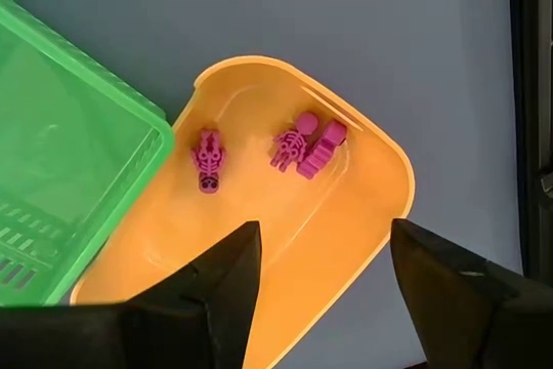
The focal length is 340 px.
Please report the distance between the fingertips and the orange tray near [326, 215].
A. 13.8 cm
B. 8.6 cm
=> B
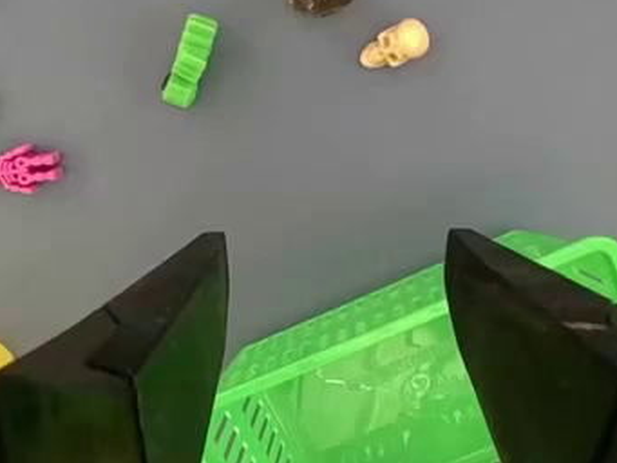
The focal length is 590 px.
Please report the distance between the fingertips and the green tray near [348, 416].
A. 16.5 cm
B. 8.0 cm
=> A
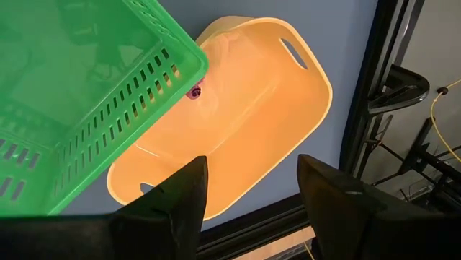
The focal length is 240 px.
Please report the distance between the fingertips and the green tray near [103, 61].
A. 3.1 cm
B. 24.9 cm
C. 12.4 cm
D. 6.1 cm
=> C
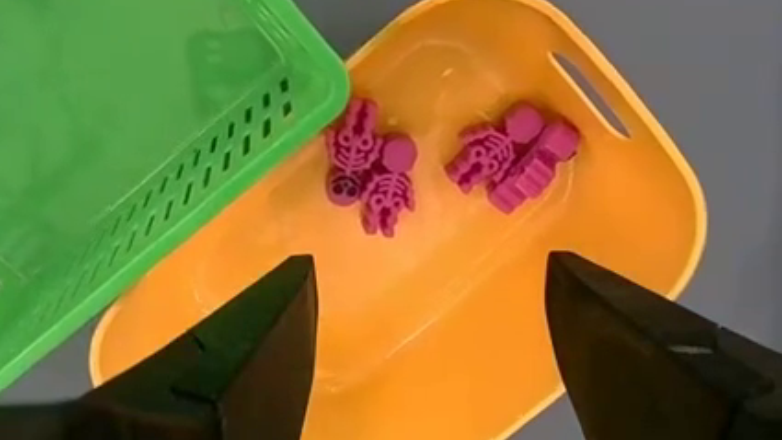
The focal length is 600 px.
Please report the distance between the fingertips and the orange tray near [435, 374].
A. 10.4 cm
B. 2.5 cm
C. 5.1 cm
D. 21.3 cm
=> A
